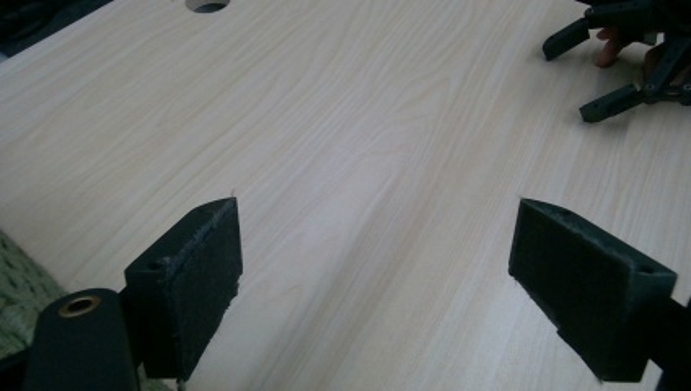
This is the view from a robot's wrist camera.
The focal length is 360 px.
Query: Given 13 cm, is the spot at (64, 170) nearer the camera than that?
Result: no
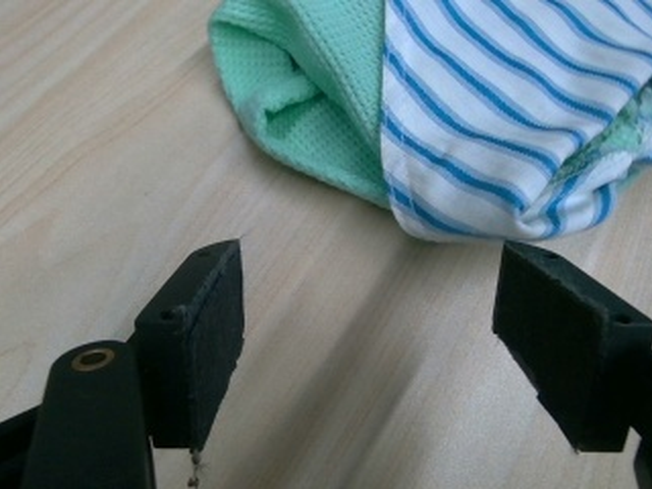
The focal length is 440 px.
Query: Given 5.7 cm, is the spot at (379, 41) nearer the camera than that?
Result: no
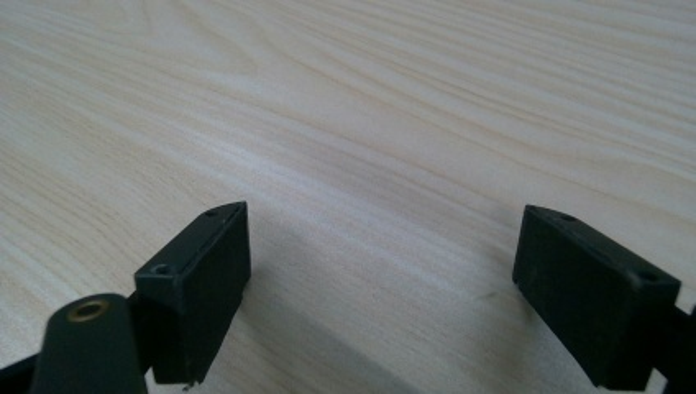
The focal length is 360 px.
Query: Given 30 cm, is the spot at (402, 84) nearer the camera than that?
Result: yes
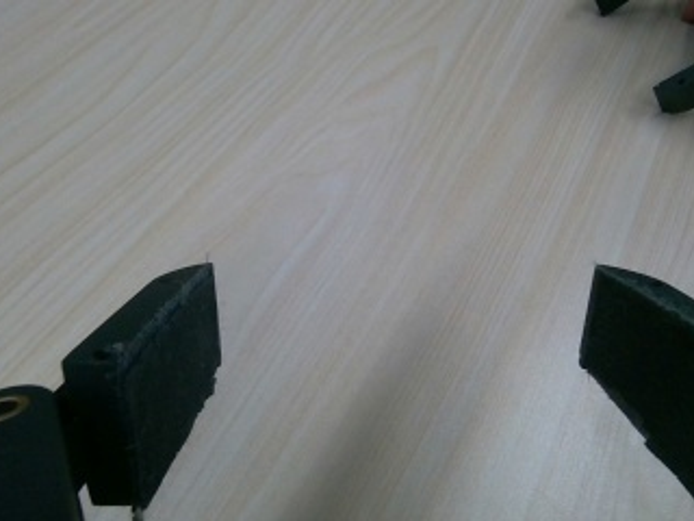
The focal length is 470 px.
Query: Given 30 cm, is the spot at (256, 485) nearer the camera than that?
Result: yes
